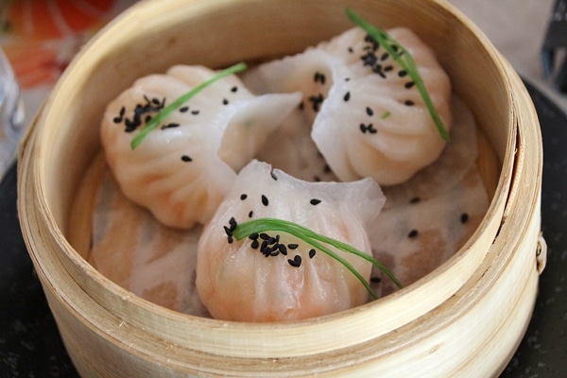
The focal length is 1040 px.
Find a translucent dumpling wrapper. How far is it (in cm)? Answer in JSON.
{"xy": [365, 103], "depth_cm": 32.5}
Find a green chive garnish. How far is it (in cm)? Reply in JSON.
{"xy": [314, 243], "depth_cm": 27.9}
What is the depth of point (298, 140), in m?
0.345
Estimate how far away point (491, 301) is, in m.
0.270
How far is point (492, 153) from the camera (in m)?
0.326
